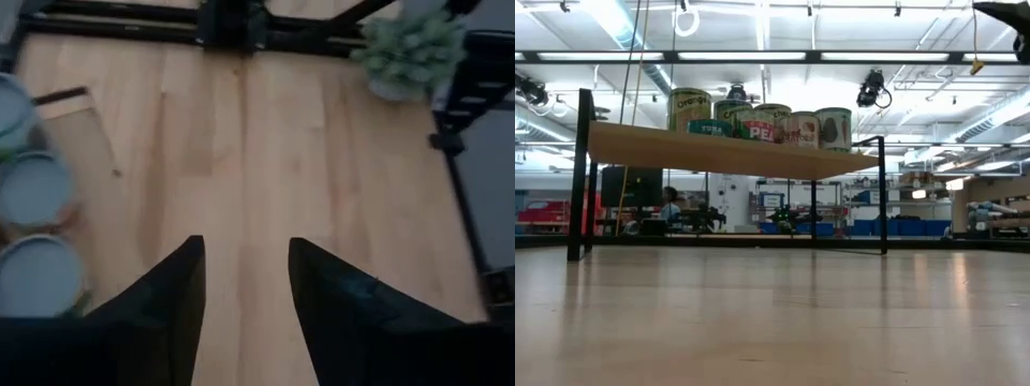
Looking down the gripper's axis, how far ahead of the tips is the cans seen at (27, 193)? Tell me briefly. To be level with the cans seen at (27, 193), the gripper must still advance 16.4 centimetres.
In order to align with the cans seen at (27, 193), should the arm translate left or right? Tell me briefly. For alignment with the cans seen at (27, 193), the direction of travel is left.
